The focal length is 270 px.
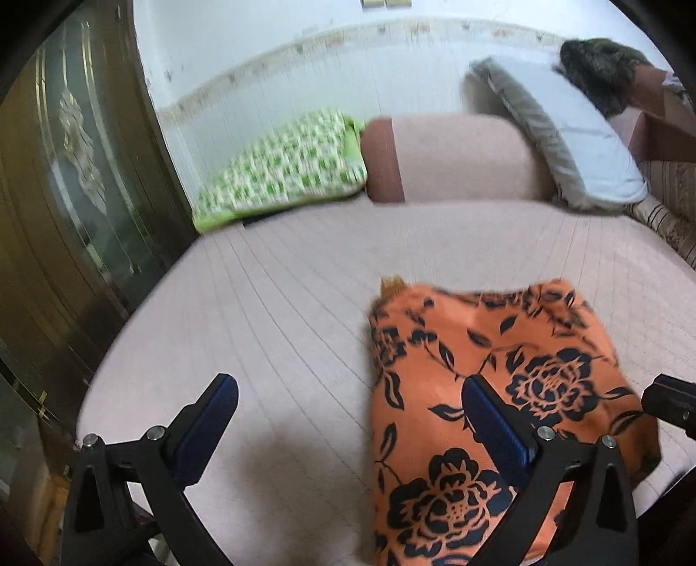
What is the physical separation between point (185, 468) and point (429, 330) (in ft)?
0.72

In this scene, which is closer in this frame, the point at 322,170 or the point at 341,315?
the point at 341,315

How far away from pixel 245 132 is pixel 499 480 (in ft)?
4.05

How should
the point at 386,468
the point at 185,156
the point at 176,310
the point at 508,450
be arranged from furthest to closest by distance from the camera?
the point at 185,156 → the point at 176,310 → the point at 386,468 → the point at 508,450

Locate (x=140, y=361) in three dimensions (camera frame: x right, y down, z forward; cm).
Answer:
(-37.1, 11.3, 36.4)

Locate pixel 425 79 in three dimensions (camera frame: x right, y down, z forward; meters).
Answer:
(0.274, -0.762, 0.667)

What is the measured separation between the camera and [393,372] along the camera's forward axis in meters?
0.20

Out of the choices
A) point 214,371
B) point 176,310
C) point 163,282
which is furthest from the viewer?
point 163,282

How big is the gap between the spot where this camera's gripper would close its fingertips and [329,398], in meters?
0.15

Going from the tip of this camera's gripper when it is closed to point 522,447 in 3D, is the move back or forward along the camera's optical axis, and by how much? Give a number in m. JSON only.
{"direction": "back", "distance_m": 0.071}

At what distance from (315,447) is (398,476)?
4.00 inches

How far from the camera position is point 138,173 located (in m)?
0.76

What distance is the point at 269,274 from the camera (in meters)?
0.48

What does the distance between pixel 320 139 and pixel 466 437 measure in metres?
0.71

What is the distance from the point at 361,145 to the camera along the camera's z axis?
68.9 centimetres

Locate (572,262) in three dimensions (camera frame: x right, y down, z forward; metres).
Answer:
(0.394, -0.063, 0.338)

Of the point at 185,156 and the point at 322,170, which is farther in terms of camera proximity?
the point at 185,156

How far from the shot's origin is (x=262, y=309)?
40.3 cm

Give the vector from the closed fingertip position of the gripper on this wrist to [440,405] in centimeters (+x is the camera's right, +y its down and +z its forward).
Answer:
(6.7, 4.3, 4.2)

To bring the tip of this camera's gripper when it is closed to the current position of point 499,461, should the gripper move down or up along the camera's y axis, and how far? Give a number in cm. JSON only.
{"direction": "down", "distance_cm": 2.3}

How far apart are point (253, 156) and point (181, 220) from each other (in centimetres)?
63.2

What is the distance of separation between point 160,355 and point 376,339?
36.5 centimetres

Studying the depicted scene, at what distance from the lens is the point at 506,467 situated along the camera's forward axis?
2.54 inches

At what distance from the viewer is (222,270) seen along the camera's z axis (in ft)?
1.81

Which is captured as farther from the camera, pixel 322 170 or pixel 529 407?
pixel 322 170

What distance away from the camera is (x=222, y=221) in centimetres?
69.5

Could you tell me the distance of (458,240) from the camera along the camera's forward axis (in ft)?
1.48
